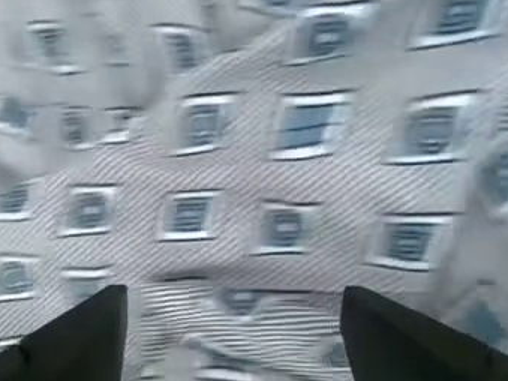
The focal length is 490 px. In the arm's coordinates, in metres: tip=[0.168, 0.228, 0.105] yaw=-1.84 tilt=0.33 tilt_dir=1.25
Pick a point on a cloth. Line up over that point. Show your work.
Cloth: at (310, 174)
Going straight down, the gripper lands at: (259, 259)
Error right in the picture: about 0.011 m
Error up in the picture: about 0.025 m
Picture right, in the arm's axes = (cos(yaw), sin(yaw)) = (cos(-1.84), sin(-1.84)) = (-0.266, -0.964)
Picture up, in the arm's axes = (-sin(yaw), cos(yaw)) = (0.964, -0.266)
Move = error right * picture right + error up * picture up = 0.011 * (-0.266, -0.964) + 0.025 * (0.964, -0.266) = (0.021, -0.017) m
New position = tip + move = (0.168, 0.228) + (0.021, -0.017) = (0.189, 0.211) m
Length of the move = sqrt(0.021^2 + (-0.017)^2) = 0.027 m
Lined up before the move (within 0.02 m)? 0.027 >= 0.02, so no
